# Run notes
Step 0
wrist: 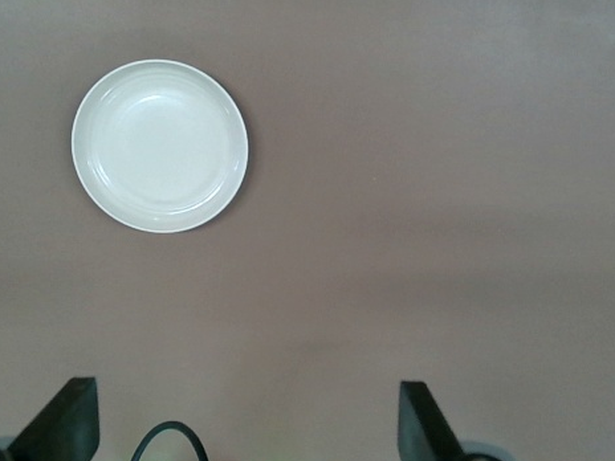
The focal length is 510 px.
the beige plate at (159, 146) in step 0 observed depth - 59.5 cm.
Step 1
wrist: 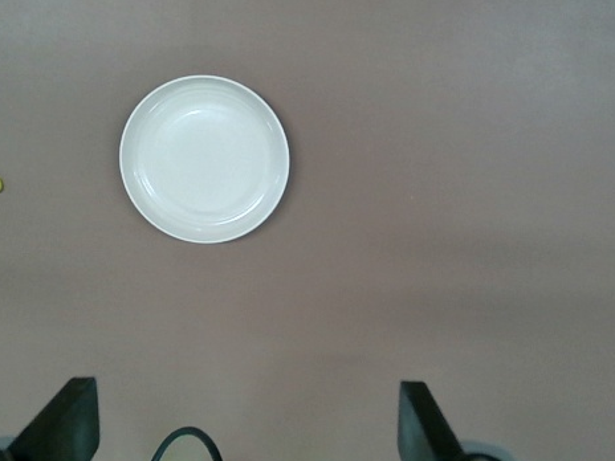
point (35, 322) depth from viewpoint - 66.6 cm.
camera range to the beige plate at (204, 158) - 61.6 cm.
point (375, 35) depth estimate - 59.4 cm.
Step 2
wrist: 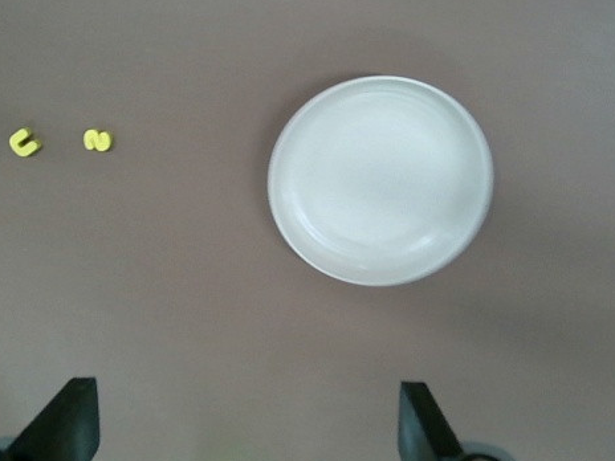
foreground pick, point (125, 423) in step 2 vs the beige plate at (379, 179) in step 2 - The beige plate at (379, 179) in step 2.
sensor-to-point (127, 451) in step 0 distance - 71.7 cm.
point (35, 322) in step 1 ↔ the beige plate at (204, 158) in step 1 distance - 31.9 cm.
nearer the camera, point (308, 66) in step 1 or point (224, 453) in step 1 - Point (308, 66) in step 1.
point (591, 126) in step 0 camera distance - 64.8 cm.
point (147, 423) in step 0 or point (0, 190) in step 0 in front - Point (0, 190) in step 0.
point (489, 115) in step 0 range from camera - 63.1 cm.
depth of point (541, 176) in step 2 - 48.3 cm.
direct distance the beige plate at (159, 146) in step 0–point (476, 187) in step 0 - 39.5 cm.
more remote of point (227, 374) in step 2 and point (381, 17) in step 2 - Point (227, 374) in step 2.
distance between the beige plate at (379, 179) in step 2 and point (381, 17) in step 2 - 14.4 cm.
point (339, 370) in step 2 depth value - 57.6 cm.
